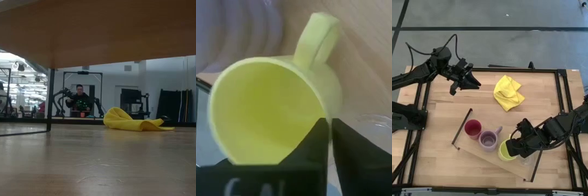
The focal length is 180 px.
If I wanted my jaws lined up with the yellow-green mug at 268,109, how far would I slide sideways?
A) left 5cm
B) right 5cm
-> A)
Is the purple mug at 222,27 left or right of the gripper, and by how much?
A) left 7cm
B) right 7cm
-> A)
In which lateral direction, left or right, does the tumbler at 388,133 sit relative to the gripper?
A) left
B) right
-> B)
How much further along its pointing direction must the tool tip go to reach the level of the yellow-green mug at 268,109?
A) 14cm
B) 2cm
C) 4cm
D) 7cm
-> C)
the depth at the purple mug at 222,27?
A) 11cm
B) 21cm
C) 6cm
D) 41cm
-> A)
